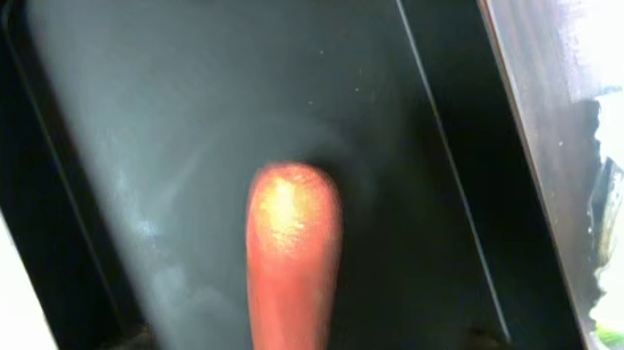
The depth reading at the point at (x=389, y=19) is 8.3 in.
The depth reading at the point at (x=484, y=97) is 7.4 in.
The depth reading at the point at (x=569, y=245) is 8.8 in.
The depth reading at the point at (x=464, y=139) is 7.9 in.
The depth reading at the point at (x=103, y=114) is 6.9 in.
